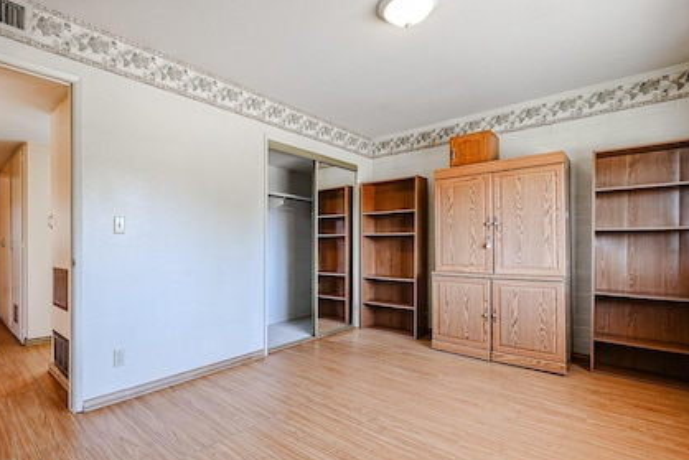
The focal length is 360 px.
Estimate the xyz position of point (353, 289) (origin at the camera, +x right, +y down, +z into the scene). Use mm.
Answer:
(58, 809, 4775)

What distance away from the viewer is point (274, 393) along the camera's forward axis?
8.17 feet

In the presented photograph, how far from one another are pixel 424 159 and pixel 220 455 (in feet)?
12.7

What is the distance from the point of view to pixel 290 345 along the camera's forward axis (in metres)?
3.73

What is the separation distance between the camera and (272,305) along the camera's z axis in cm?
499

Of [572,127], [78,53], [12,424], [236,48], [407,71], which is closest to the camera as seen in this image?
[12,424]

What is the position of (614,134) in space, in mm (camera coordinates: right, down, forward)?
(2285, -801, 3608)

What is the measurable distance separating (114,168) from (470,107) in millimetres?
3424

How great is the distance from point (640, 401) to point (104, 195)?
3.84 meters

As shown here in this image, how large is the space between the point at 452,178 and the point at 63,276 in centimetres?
355

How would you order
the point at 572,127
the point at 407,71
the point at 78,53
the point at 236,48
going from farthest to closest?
1. the point at 572,127
2. the point at 407,71
3. the point at 236,48
4. the point at 78,53

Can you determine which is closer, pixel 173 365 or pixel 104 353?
pixel 104 353

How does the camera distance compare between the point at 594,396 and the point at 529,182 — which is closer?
the point at 594,396

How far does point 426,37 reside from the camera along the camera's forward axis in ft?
8.70

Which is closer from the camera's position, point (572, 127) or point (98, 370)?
point (98, 370)

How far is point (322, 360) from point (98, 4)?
10.2 ft

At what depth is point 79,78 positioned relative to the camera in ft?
7.08

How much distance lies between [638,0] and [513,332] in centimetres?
242

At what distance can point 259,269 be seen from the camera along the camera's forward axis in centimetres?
337

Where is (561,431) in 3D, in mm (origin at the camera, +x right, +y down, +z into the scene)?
(1199, 1160, 2172)

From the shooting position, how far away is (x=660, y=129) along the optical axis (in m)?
3.44

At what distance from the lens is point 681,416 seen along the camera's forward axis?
2465mm

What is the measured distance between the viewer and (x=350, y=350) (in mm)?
3672
